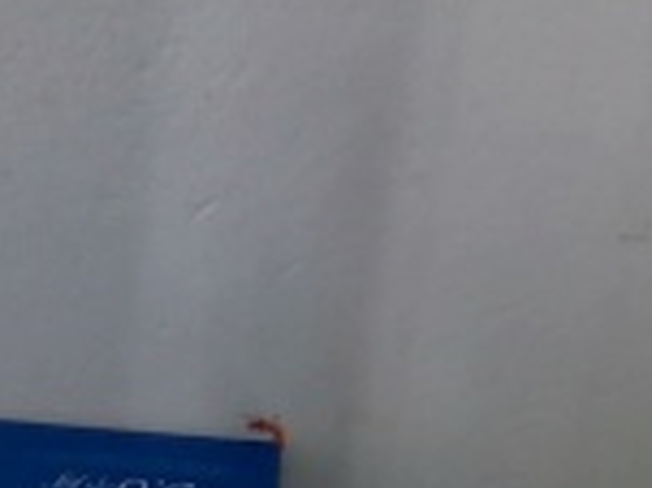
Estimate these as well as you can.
Along the camera's viewing axis, the surface at x=92, y=261 is 22 cm out.
Along the camera's viewing axis, the surface at x=455, y=187 is 22 cm out.
Along the camera's viewing axis, the surface at x=179, y=205 is 22 cm out.
